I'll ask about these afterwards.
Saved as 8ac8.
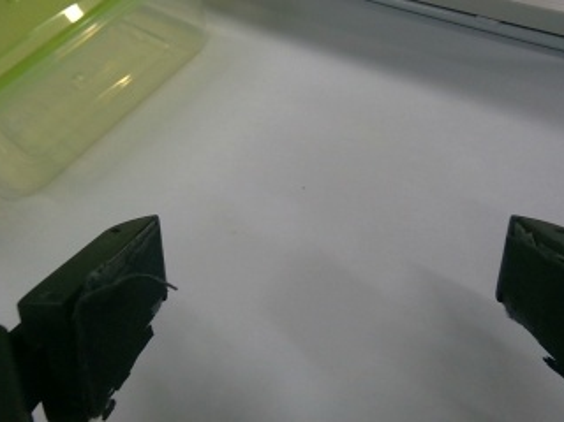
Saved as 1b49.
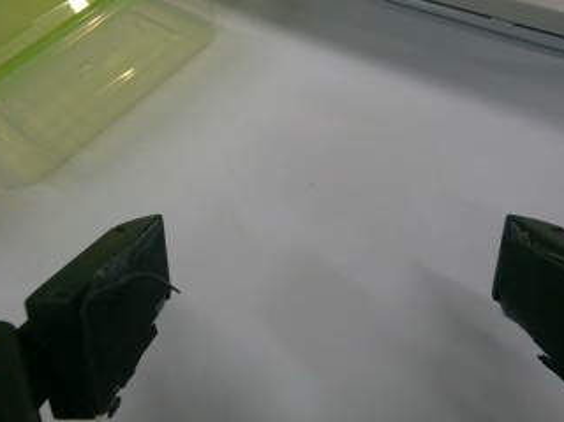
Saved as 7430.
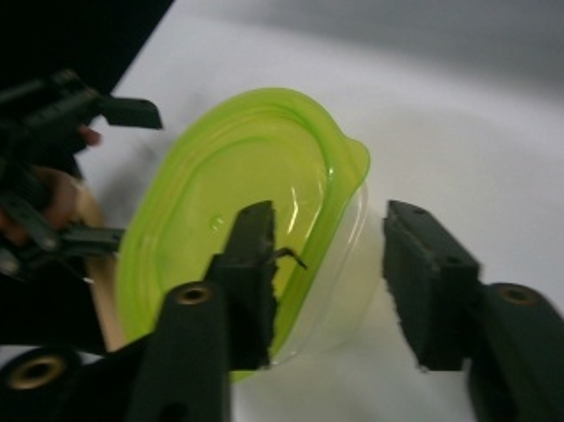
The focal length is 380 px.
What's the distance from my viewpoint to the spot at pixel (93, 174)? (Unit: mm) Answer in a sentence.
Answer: The range from the camera to the spot at pixel (93, 174) is 367 mm.
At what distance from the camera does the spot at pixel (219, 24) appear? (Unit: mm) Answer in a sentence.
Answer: From where the picture was taken, the spot at pixel (219, 24) is about 333 mm away.
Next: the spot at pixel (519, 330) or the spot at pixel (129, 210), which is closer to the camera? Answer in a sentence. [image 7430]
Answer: Depth-wise, of the spot at pixel (519, 330) and the spot at pixel (129, 210), the nearer is the spot at pixel (519, 330).
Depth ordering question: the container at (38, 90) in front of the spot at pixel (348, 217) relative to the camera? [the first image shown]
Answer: no
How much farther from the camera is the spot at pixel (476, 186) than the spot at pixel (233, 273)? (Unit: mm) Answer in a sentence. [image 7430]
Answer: Taking the spot at pixel (233, 273) as the reference, the spot at pixel (476, 186) is farther away by 66 mm.
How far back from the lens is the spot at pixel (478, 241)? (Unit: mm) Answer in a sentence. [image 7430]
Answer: The spot at pixel (478, 241) is at a depth of 134 mm.
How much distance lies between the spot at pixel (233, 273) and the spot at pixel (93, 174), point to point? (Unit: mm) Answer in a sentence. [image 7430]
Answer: In the real scene, the spot at pixel (233, 273) and the spot at pixel (93, 174) are separated by 340 mm, point to point.
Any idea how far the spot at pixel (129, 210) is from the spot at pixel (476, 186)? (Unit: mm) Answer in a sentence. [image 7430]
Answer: Measured point to point, the spot at pixel (129, 210) and the spot at pixel (476, 186) are 251 mm apart.
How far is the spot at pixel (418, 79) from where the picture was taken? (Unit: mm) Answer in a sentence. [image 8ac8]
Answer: From where the picture was taken, the spot at pixel (418, 79) is about 163 mm away.
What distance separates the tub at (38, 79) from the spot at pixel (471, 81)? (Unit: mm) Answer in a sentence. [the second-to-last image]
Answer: Measured point to point, the tub at (38, 79) and the spot at pixel (471, 81) are 216 mm apart.
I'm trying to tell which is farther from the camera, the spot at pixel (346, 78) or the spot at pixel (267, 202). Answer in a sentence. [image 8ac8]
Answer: Of the spot at pixel (346, 78) and the spot at pixel (267, 202), the one farther from the camera is the spot at pixel (346, 78).
